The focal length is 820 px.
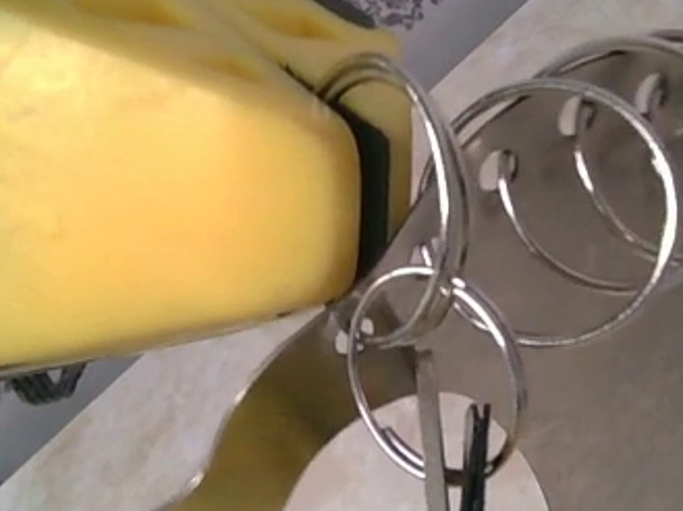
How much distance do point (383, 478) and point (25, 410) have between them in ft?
1.386

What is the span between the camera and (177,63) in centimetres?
6.8

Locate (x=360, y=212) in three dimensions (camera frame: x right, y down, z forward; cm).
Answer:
(0.2, -0.4, 7.1)

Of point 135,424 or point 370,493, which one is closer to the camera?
point 370,493

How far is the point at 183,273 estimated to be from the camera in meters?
0.071

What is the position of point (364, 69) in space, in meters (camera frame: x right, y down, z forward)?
(0.002, -0.018, 0.082)

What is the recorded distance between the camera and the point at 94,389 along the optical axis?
2.356 feet

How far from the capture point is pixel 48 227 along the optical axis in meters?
0.070

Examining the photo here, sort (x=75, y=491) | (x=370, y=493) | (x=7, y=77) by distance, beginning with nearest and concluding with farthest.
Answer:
(x=7, y=77), (x=370, y=493), (x=75, y=491)

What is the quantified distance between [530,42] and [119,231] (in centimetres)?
63.9

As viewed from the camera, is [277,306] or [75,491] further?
[75,491]

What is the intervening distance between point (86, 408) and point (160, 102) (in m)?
0.663

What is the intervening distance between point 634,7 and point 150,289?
0.608 m

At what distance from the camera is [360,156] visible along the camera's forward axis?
2.81 inches

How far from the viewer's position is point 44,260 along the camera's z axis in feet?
0.233

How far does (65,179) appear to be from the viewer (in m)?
0.069

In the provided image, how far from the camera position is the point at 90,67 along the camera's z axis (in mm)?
68

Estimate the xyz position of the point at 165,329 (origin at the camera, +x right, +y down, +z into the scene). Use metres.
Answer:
(-0.015, 0.007, 0.073)

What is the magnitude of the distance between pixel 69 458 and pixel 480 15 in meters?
0.518

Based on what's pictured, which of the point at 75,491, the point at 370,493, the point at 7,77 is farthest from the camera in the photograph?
the point at 75,491

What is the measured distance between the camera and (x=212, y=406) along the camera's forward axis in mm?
568
